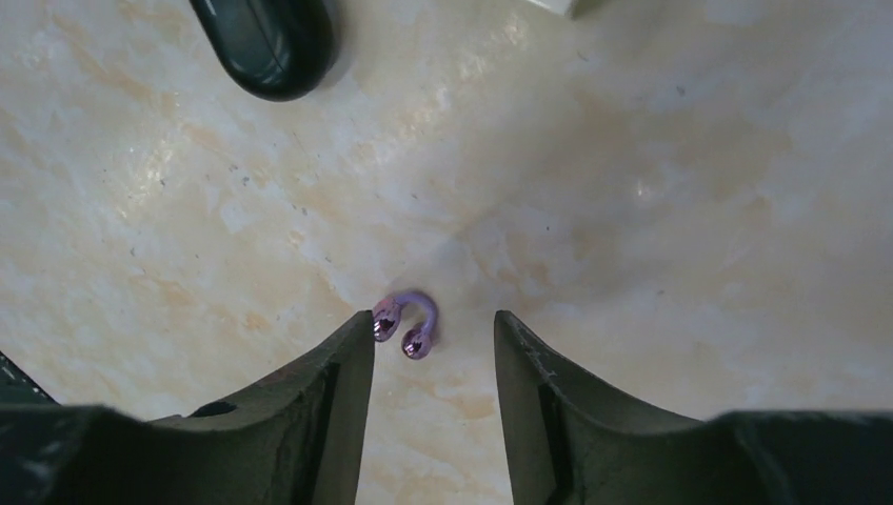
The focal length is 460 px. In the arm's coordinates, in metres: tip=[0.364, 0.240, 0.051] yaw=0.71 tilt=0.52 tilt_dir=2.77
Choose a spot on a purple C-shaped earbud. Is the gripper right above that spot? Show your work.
Purple C-shaped earbud: pixel (417, 344)
Spot straight below the gripper: (458, 275)
Error right in the image ~ -0.017 m
Error up in the image ~ -0.033 m
Image right, in the arm's axes = (cos(yaw), sin(yaw)) = (cos(0.71), sin(0.71)) = (0.758, 0.652)
Image up, in the arm's axes = (-sin(yaw), cos(yaw)) = (-0.652, 0.758)
Move = error right * image right + error up * image up = -0.017 * (0.758, 0.652) + (-0.033) * (-0.652, 0.758) = (0.009, -0.036) m
New position = tip + move = (0.364, 0.240) + (0.009, -0.036) = (0.373, 0.204) m
Distance to move = sqrt(0.009**2 + (-0.036)**2) = 0.037 m
Lined up (within 0.02 m)? 0.037 >= 0.02, so no
